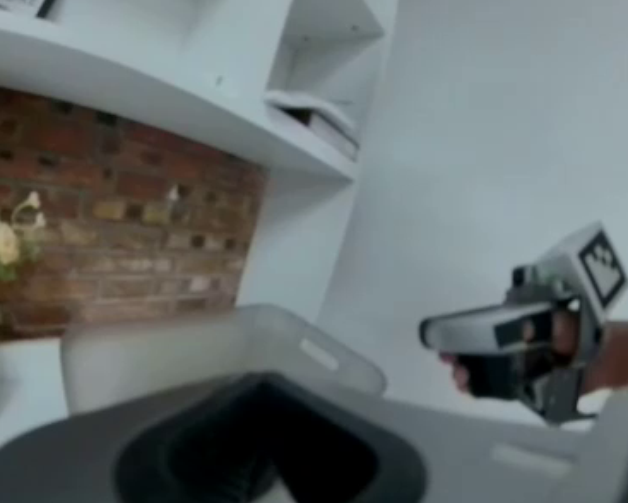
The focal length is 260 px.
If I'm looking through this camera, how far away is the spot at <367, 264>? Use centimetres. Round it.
Approximately 84 cm.
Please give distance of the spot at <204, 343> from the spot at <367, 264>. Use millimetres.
About 585 mm apart.
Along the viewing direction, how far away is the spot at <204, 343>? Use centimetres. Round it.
About 37 cm.
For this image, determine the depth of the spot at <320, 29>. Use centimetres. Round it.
47 cm.
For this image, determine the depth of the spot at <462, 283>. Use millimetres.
Approximately 680 mm.
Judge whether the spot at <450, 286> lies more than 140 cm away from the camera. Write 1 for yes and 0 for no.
0
